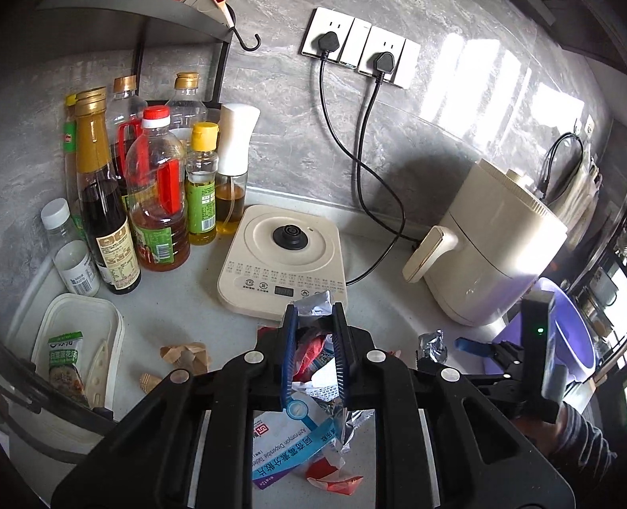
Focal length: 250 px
In the real scene, the point at (330, 204) and the point at (361, 314) are separated by 22.0 cm, point to point.
The distance between the lens and the blue medicine box at pixel (289, 447) is 17.2 cm.
The distance of the point at (478, 246) from the blue medicine box at pixel (289, 447) is about 36.4 cm.
